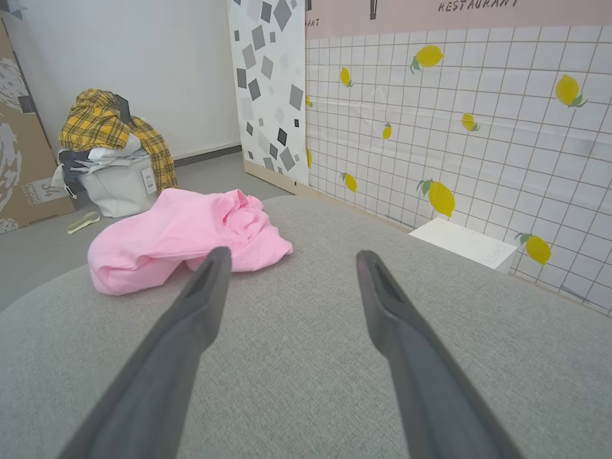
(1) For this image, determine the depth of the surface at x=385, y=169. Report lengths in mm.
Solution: 1026 mm
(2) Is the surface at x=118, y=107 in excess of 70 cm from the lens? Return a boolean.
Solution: True
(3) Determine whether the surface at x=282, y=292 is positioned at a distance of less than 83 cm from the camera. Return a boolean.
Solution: True
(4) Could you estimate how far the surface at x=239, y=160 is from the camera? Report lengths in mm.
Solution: 1966 mm
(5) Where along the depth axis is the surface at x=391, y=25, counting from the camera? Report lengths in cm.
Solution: 84.2 cm
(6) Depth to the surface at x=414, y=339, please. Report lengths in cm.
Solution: 7.7 cm
